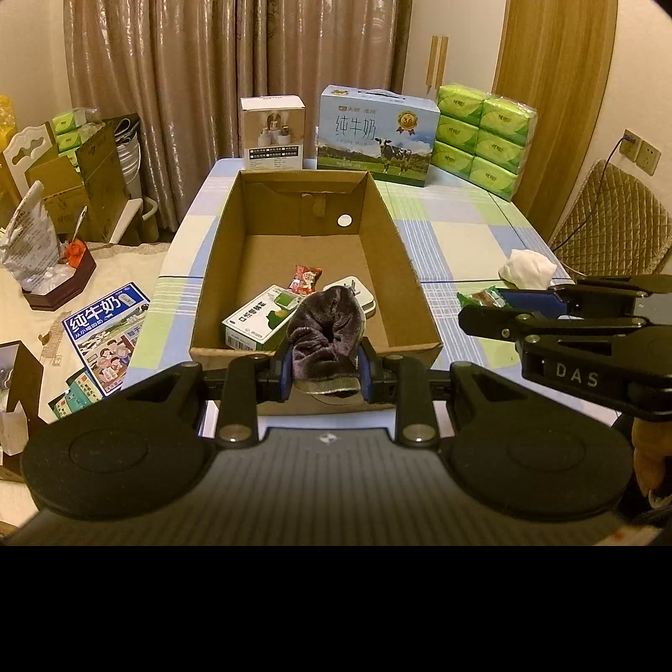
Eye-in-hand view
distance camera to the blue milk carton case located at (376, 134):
26.3 in.
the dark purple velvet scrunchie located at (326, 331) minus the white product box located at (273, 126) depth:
-18.3 in.
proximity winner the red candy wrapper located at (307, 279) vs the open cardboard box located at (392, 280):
The open cardboard box.
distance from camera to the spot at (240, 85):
51.5 in.
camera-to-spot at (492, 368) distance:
14.8 in.
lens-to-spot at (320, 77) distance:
51.8 in.
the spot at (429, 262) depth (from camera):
21.1 in.
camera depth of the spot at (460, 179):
31.3 in.
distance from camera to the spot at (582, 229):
32.1 in.
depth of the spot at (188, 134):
55.5 in.
